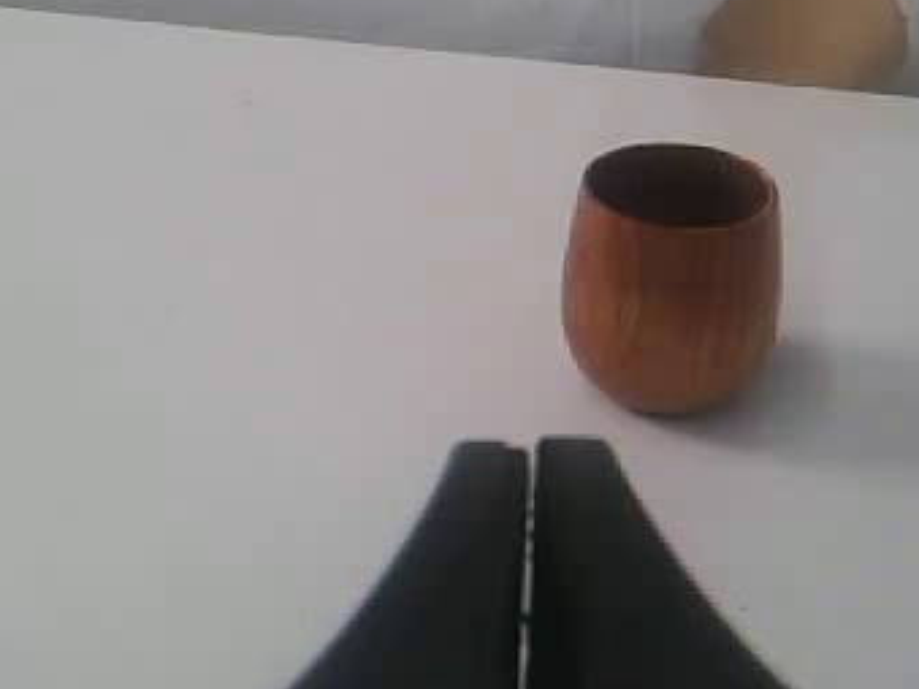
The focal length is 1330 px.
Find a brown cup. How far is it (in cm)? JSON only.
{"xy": [670, 286], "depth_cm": 42.5}
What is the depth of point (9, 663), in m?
0.356
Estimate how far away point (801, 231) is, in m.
0.589
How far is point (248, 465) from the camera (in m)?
0.432
